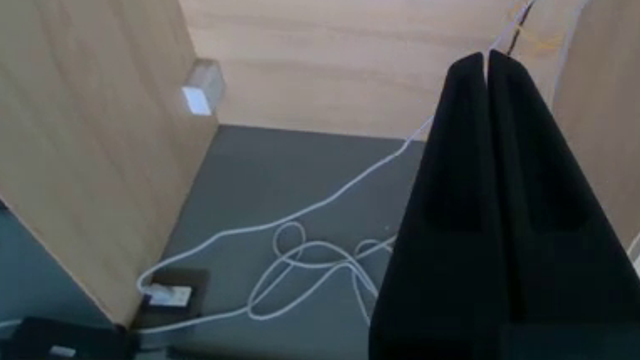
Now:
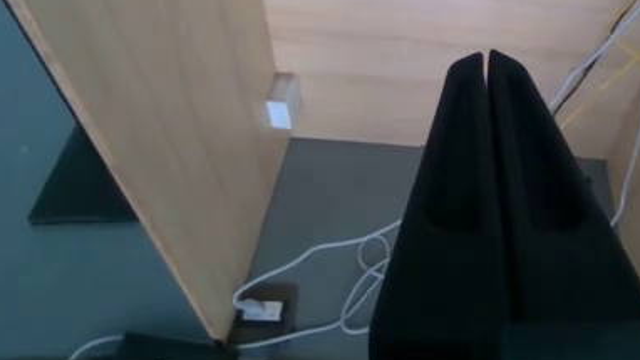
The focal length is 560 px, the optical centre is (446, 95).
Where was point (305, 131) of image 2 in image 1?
[228, 117]
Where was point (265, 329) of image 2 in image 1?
[170, 314]
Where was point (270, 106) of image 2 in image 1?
[187, 93]
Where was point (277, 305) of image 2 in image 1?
[186, 290]
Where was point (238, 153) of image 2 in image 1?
[142, 137]
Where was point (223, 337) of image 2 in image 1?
[126, 322]
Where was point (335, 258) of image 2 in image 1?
[250, 245]
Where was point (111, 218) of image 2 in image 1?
hidden
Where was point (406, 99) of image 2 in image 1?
[329, 87]
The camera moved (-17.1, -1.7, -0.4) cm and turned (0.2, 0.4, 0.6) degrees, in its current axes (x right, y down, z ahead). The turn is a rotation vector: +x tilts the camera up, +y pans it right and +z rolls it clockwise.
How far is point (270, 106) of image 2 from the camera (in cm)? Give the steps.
In image 1: (187, 93)
Lens distortion: small
With the camera's turn undone = (187, 93) rotated by (-0.2, -0.4, -0.6) degrees = (182, 98)
Shift in x = 182 - 270 = -88 px
Pixels from centre = 182 - 446 = -264 px
Depth = (focal length × move right - pixels from centre × move ahead) / shift = (560 × (-17.1) - (-264) × (-0.4)) / (-88) = (-9576 - 105.6) / (-88) = -9681.6 / (-88) = 110.0 cm
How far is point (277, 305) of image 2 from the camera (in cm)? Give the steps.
In image 1: (186, 290)
Lens distortion: small
With the camera's turn undone = (186, 290) rotated by (-0.2, -0.4, -0.6) degrees = (183, 296)
Shift in x = 183 - 277 = -94 px
Pixels from centre = 183 - 446 = -263 px
Depth = (focal length × move right - pixels from centre × move ahead) / shift = (560 × (-17.1) - (-263) × (-0.4)) / (-94) = (-9576 - 105.2) / (-94) = -9681.2 / (-94) = 103.0 cm
